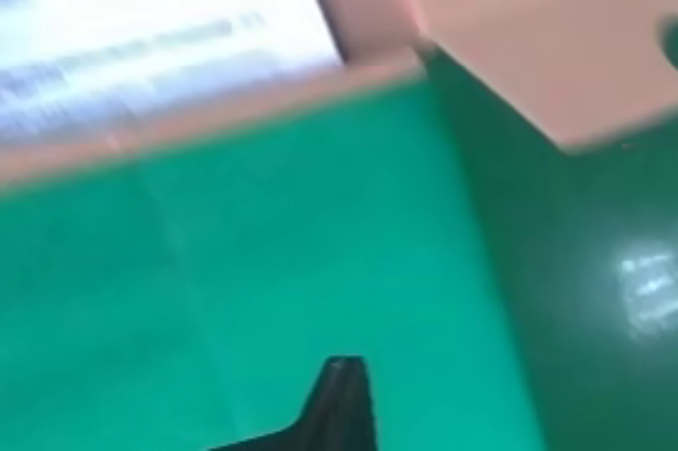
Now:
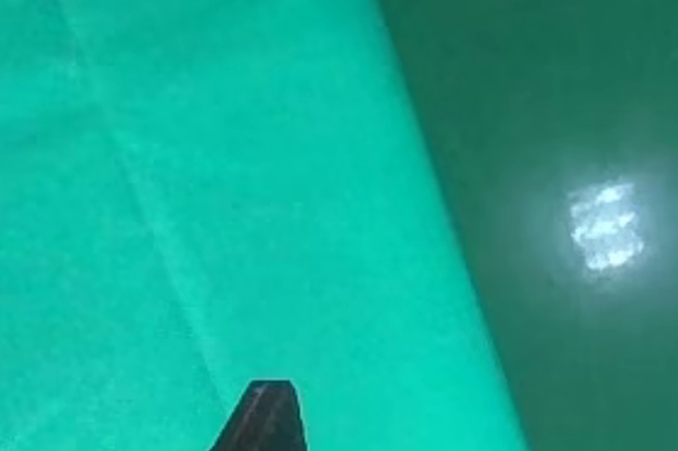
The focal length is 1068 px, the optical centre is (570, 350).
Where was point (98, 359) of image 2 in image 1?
out of view
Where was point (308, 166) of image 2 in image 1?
[396, 368]
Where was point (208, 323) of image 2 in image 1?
out of view
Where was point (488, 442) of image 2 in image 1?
out of view
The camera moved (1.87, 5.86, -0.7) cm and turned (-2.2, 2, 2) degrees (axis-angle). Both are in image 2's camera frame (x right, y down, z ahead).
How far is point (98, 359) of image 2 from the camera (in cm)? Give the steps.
Match in image 1: out of view, so can't triangulate
Depth by eye ≈ 33.4 cm
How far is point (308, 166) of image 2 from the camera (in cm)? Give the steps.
Match in image 1: (396, 368)
Lens distortion: small
Corrected for the turn = (396, 368) rotated by (2.2, -2, -2) degrees = (358, 334)
Disparity in y = 334 - 166 = 168 px
Pixels from centre = 334 - 350 = -16 px
Depth = (focal length × move down - pixels from centre × move ahead) / disparity = (1068 × 5.86 - (-16) × (-0.7)) / 168 = (6258.48 - 11.2) / 168 = 6247.28 / 168 = 37.2 cm
